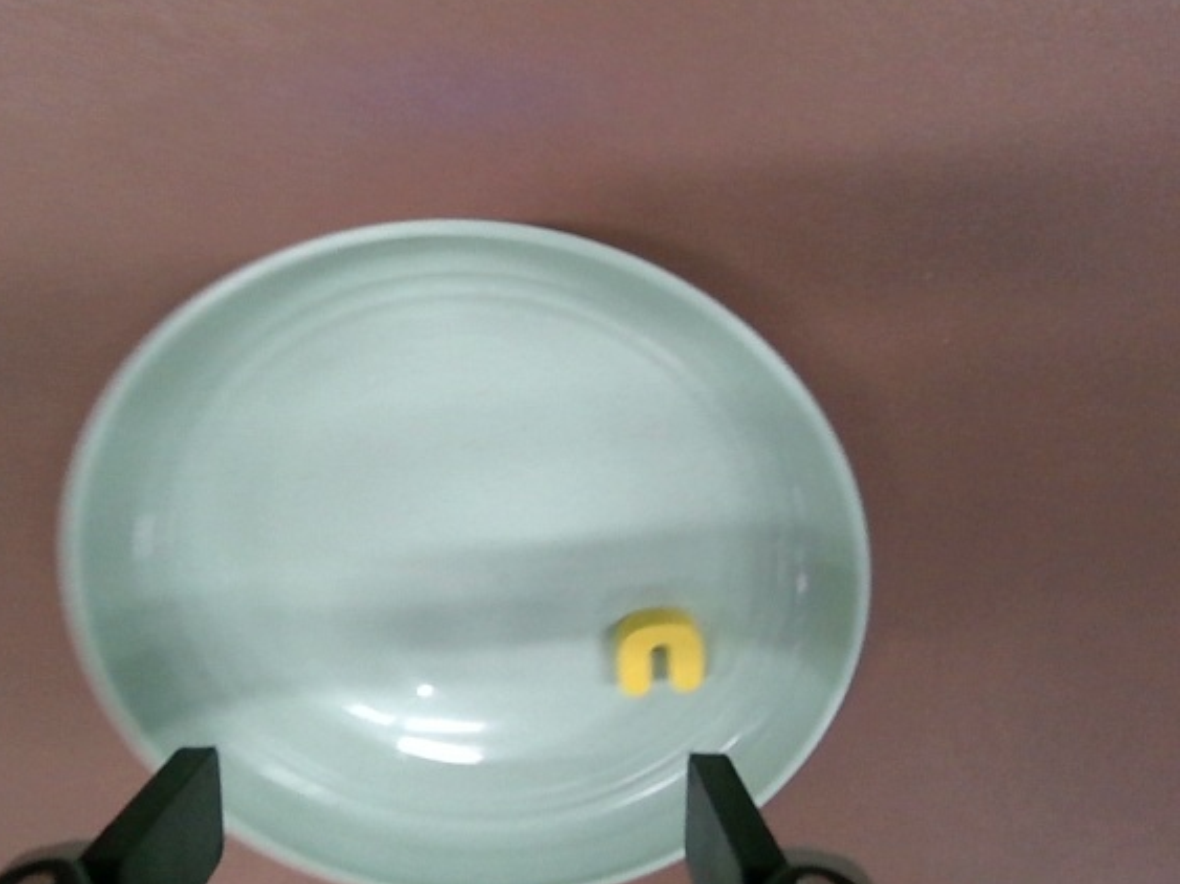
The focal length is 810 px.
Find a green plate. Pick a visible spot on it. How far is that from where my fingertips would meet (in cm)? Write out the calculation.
Where the fingertips would meet: pixel (460, 772), depth: about 16.4 cm
Green plate: pixel (428, 453), depth: about 20.6 cm
Forward = object depth - fingertip depth = 20.6 - 16.4 = 4.2 cm
Right of the fingertips: about -1.1 cm
Down from the fingertips: about -6.6 cm
Distance = sqrt(forward^2 + right^2 + down^2) = sqrt(4.2^2 + (-1.1)^2 + (-6.6)^2) = 7.9 cm
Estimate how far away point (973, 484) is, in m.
0.207
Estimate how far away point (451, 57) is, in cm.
17.3
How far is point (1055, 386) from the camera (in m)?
0.195
